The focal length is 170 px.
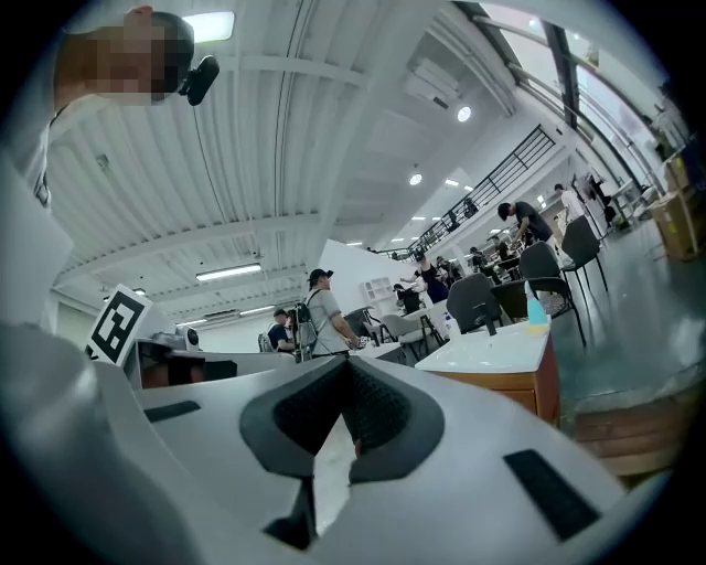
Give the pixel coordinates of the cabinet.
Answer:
(510, 375)

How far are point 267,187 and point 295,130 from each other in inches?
29.86

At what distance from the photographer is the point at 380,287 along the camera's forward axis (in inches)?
192.64

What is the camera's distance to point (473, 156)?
416.6cm

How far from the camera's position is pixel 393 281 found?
16.866ft

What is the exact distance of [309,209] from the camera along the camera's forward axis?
240.6 cm

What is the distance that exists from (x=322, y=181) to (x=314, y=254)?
1.592m

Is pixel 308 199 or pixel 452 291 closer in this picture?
pixel 452 291

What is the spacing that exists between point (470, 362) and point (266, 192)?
2472mm

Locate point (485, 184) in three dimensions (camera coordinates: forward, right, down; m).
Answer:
(4.179, 4.466, -3.079)

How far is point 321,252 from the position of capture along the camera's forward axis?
3.383 m

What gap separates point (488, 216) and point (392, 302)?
427.3 cm

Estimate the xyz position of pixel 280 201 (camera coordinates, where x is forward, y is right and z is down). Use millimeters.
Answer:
(2055, -938, -1042)

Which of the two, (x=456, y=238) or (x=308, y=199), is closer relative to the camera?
(x=308, y=199)

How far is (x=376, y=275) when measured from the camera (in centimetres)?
505.2

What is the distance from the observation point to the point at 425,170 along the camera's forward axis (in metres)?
5.518

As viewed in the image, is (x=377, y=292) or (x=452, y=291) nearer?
(x=452, y=291)

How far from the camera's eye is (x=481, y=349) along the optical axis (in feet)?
2.173
